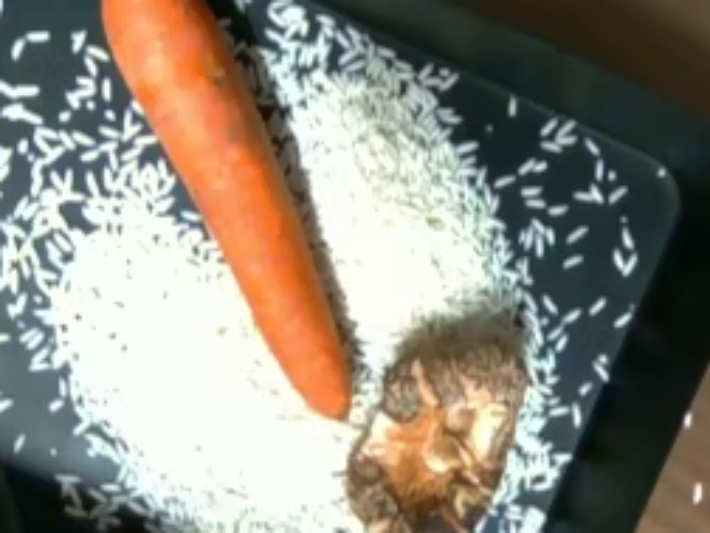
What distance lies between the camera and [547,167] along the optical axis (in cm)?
27.0

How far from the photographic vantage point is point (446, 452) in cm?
25.7

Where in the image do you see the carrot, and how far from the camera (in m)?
(232, 193), 0.249 m

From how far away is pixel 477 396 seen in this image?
0.833ft

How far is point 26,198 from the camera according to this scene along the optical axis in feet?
0.890

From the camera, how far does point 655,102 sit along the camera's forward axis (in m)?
0.235

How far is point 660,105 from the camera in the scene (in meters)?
0.235

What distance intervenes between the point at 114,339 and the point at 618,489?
151 mm

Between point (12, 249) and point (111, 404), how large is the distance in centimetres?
5.3

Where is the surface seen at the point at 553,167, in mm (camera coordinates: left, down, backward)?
(-60, -30, -270)

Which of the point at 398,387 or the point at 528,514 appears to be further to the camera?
the point at 528,514

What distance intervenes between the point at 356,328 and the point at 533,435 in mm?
63

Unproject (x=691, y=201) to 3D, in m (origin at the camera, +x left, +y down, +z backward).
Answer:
(-0.102, -0.019, -0.267)

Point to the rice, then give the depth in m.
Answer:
[387, 235], 0.271 m

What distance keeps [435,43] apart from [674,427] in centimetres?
12.7

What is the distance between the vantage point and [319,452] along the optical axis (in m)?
0.279

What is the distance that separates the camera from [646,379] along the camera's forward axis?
0.866ft

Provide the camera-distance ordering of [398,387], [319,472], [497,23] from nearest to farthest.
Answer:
[497,23] → [398,387] → [319,472]
